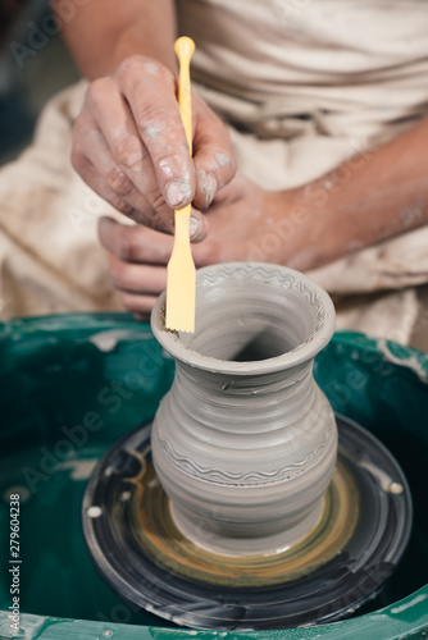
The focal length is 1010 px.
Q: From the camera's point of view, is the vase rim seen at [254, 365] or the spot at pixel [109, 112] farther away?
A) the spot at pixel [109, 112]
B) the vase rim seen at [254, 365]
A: A
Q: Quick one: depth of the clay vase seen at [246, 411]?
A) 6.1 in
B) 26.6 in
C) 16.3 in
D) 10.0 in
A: B
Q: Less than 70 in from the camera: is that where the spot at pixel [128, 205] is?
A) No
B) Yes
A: B
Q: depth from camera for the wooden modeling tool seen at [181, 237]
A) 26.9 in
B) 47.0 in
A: A
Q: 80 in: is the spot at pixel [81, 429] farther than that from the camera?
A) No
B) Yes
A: A
